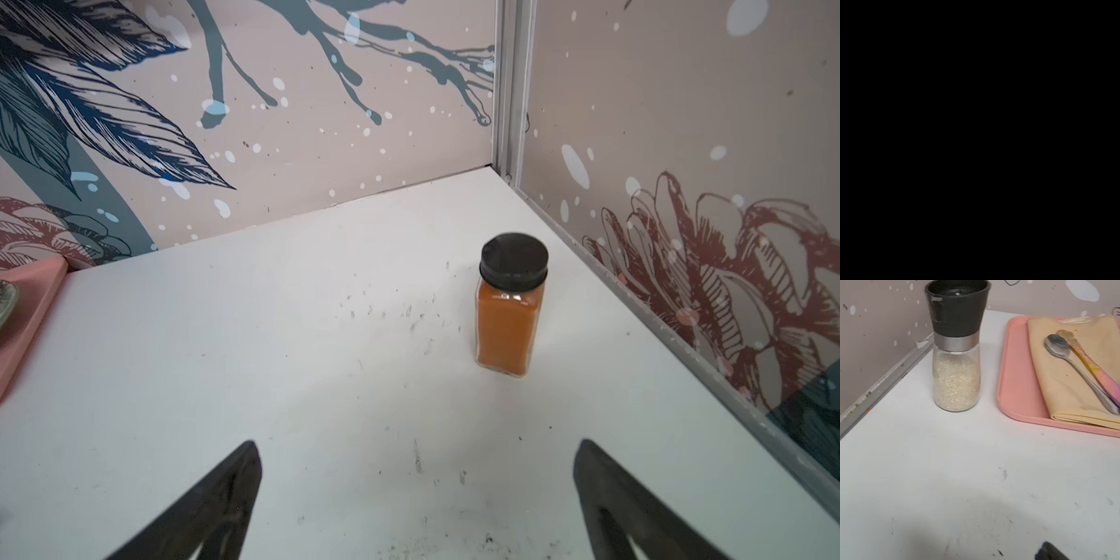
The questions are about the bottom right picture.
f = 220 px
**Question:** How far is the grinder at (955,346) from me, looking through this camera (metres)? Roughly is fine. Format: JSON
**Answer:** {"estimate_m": 0.23}

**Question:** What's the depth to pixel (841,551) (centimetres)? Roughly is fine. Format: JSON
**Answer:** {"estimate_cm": 16}

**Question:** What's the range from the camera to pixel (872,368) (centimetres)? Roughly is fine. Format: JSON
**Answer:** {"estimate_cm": 37}

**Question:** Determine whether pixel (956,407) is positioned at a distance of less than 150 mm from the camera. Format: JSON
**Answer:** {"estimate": false}

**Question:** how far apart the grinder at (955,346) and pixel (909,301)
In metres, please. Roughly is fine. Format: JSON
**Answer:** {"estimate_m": 0.27}

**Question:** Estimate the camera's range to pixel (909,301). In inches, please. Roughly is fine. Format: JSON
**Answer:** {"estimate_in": 17}

